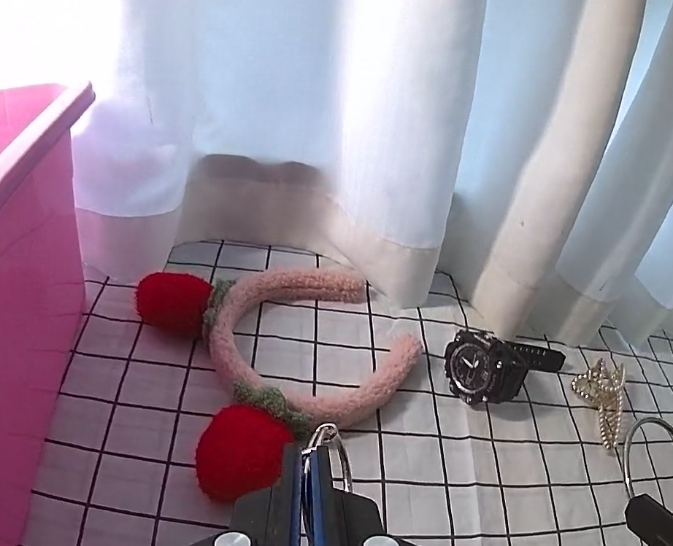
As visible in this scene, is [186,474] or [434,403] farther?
[434,403]

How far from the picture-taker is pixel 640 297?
419 millimetres

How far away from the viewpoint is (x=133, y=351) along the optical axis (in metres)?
0.309

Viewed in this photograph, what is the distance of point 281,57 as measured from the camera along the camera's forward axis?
1.092 ft

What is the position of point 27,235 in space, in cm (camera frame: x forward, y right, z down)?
(19.3, -16.0, -2.6)

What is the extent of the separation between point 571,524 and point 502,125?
320mm

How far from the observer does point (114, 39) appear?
0.236 m

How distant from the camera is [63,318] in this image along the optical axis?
27.1 centimetres

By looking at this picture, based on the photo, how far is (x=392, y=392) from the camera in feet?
1.020

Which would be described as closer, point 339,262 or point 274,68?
point 274,68

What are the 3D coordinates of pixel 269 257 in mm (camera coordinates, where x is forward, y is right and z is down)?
(422, -63, -15)

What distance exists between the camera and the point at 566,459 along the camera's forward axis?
31.0cm

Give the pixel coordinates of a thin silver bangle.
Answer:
(333,438)

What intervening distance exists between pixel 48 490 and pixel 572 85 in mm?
442

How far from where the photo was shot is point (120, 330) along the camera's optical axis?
1.055 ft

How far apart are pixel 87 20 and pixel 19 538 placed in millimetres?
330

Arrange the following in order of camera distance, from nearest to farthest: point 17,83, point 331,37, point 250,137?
point 17,83, point 331,37, point 250,137

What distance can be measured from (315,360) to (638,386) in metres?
0.355
